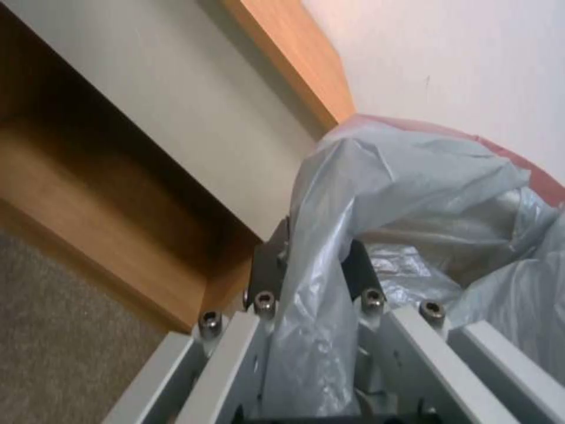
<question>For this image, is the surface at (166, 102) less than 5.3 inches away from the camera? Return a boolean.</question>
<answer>false</answer>
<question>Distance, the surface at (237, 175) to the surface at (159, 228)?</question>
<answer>10.9 inches</answer>
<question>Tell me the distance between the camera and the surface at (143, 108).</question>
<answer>12.4 inches</answer>
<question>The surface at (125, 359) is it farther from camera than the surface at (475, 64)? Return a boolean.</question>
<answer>false</answer>
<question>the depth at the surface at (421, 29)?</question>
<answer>22.1 inches</answer>
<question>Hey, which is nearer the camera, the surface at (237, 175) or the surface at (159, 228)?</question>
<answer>the surface at (237, 175)</answer>
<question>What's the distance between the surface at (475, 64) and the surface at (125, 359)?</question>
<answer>30.9 inches</answer>
